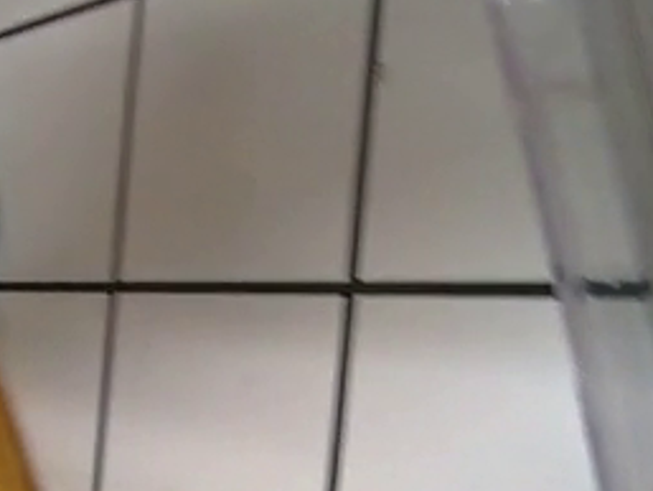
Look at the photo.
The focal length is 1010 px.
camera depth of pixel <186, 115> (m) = 0.322
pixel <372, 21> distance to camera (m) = 0.280
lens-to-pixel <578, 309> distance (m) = 0.229
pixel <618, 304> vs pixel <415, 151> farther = pixel <415, 151>
